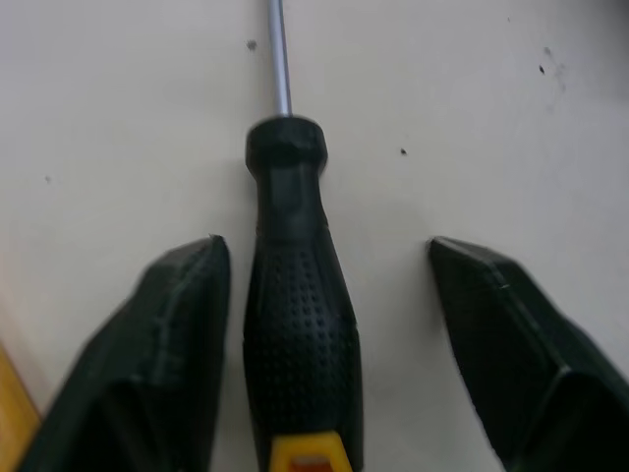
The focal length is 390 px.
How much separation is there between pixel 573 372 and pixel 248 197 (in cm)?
7.6

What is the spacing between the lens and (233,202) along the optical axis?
3.90 inches

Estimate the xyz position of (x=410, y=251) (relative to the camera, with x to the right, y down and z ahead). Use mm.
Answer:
(24, 4, 97)

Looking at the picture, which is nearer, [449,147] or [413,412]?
[413,412]

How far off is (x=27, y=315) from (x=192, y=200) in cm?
5.0

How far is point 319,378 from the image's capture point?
0.073 metres

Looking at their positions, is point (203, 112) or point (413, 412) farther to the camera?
point (203, 112)

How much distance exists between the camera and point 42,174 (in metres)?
0.108

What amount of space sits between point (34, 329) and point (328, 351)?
75mm

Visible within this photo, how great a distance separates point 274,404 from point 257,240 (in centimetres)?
3.7

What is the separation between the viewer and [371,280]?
0.307 feet

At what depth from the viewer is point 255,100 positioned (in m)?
0.106

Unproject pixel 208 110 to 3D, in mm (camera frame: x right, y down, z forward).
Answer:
(-29, -34, 106)

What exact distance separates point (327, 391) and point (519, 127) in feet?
0.288

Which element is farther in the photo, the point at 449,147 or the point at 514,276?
the point at 449,147

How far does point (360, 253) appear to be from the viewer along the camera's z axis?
95 mm

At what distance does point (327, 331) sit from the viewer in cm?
7.7

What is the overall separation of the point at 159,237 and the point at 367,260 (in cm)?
5.3

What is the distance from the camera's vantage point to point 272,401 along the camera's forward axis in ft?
0.239

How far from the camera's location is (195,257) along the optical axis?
7.7 centimetres

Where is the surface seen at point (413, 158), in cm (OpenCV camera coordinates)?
(2.6, -2.0, 10.3)
